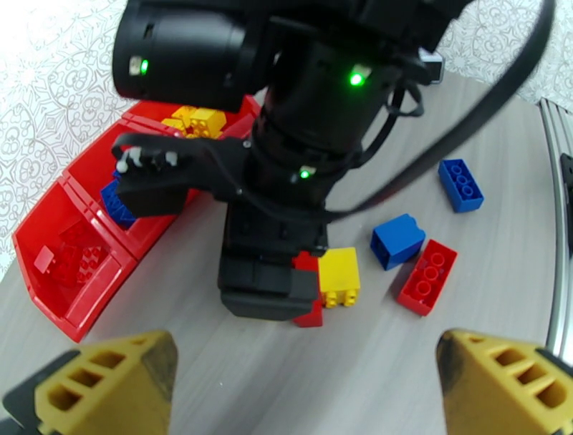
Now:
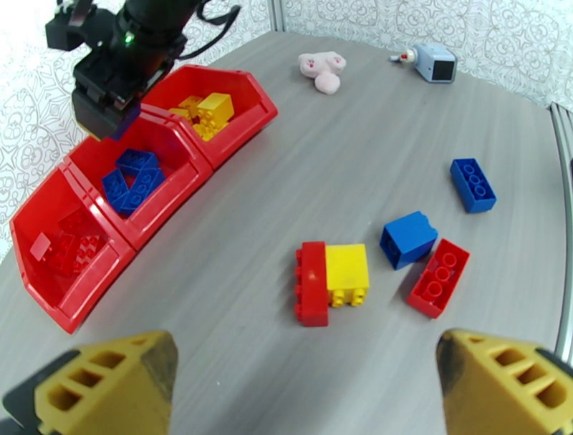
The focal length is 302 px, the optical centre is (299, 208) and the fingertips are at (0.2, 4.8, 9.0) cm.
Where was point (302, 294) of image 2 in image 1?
[297, 296]
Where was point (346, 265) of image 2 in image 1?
[337, 268]
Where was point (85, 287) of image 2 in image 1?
[90, 297]
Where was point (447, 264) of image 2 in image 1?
[435, 263]
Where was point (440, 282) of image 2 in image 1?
[429, 282]
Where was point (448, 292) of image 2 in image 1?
[436, 291]
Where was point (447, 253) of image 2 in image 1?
[435, 253]
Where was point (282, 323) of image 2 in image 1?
[279, 325]
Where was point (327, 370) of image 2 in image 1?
[323, 367]
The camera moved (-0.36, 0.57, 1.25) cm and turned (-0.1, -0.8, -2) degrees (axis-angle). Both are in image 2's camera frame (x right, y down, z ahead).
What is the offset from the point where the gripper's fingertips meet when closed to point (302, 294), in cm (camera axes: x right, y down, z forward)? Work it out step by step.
In image 1: (297, 296)
Lens distortion: small
Without the rotation = (297, 296) rotated by (0.1, 0.8, 2) degrees = (298, 295)
Shift in x = 298 - 302 = -4 px, too small to triangulate
Estimated depth: about 21.7 cm
Right of the camera: about 0.2 cm
Down from the camera: about 6.4 cm
From the fingertips = (right, down, depth) - fingertips = (0.2, 6.4, 21.7) - (0.2, 4.8, 9.0) = (0.0, 1.6, 12.7) cm
Between the fingers? no
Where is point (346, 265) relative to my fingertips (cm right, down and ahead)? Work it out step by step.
In image 1: (337, 268)
Lens distortion: small
Without the rotation = (337, 268) rotated by (0.1, 0.8, 2) degrees = (339, 269)
Shift in x = 339 - 346 = -7 px, too small to triangulate
Estimated depth: about 22.9 cm
Right of the camera = (x - centre x) * depth / focal length = (346 - 299) * 22.9 / 302 = 3.6 cm
Down from the camera = (y - centre y) * depth / focal length = (265 - 208) * 22.9 / 302 = 4.3 cm
From the fingertips = (right, down, depth) - fingertips = (3.6, 4.3, 22.9) - (0.2, 4.8, 9.0) = (3.4, -0.5, 13.9) cm
Between the fingers? no
